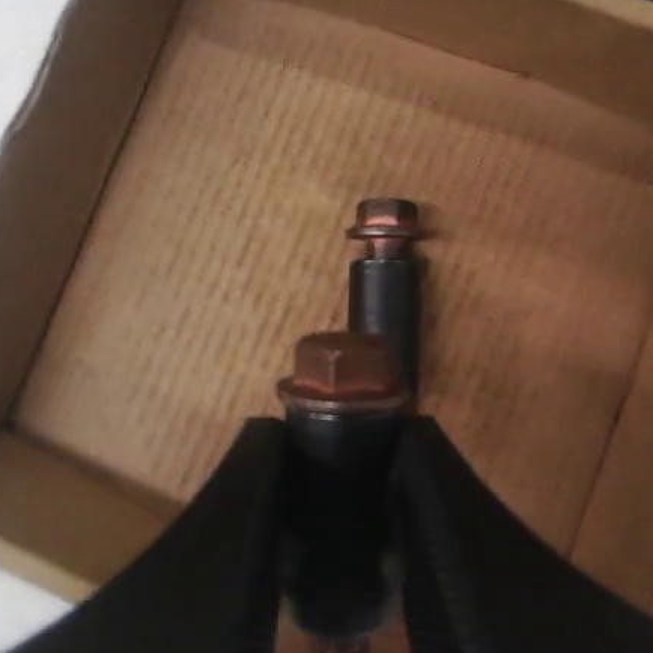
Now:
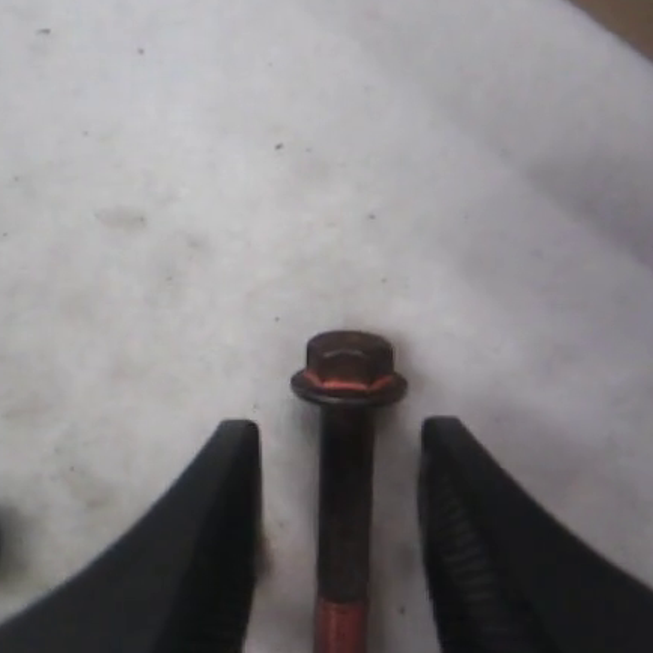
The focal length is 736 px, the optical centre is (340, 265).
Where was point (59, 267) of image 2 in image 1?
out of view
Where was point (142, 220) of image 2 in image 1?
out of view
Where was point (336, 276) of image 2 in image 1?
out of view
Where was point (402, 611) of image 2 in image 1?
out of view
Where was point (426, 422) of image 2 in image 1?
on the gripper
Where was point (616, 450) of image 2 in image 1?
out of view
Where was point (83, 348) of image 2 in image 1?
out of view
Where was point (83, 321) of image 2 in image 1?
out of view
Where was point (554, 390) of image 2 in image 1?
out of view
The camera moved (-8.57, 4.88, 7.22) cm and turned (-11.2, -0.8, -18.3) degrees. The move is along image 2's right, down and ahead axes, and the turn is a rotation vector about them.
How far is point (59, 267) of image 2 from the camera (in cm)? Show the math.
Same point in image 1: out of view, so can't triangulate
Depth ≈ 14.2 cm
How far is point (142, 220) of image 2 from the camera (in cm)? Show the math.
Same point in image 1: out of view, so can't triangulate
Depth ≈ 14.0 cm
